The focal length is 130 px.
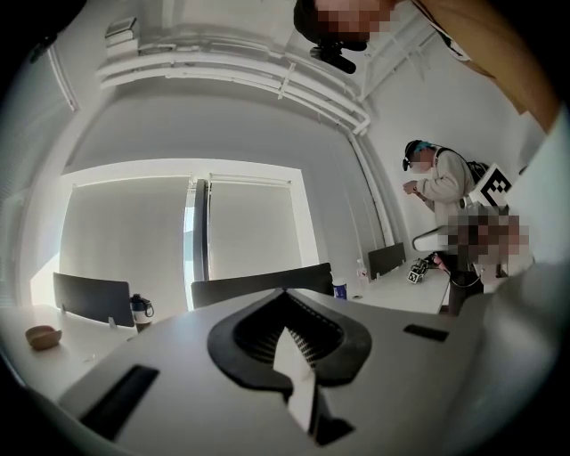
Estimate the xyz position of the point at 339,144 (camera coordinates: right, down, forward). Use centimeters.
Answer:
(75.1, -111.2, 159.1)

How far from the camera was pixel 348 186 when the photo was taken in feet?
4.408

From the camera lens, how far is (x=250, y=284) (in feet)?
2.048

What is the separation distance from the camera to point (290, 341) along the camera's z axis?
0.406 metres

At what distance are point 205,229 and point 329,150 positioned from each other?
1546mm

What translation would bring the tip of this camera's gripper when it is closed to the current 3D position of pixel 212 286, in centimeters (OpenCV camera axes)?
(-34.8, 23.1, 44.4)

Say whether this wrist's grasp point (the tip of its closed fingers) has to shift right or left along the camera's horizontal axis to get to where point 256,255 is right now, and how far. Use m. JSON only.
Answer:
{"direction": "left", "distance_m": 0.208}

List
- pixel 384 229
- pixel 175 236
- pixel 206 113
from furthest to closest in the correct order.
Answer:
1. pixel 384 229
2. pixel 206 113
3. pixel 175 236

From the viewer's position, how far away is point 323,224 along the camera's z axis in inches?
40.57

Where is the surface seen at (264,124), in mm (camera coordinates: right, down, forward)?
(-202, -1000, 1121)

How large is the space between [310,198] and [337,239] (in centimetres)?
39.9

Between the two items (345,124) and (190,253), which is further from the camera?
(345,124)

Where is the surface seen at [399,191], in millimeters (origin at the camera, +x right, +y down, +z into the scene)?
(1647, -503, 1547)

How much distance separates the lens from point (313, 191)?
3.515 feet

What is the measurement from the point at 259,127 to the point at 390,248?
1733 mm

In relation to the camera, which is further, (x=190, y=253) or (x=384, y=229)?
(x=384, y=229)

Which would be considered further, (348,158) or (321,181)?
(348,158)

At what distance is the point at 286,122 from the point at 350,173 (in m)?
0.947

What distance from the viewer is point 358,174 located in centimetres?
154.6

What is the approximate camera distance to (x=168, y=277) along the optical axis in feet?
2.062

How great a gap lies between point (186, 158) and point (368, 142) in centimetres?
259.4

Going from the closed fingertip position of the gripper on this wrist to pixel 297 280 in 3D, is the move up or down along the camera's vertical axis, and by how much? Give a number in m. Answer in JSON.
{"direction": "down", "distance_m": 0.253}

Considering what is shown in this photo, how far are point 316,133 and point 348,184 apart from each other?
0.769 meters

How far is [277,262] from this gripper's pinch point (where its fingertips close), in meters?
0.908

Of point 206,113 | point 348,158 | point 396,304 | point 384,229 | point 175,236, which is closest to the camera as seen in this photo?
point 396,304

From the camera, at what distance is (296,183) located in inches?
45.64

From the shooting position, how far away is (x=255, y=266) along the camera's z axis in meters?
0.914
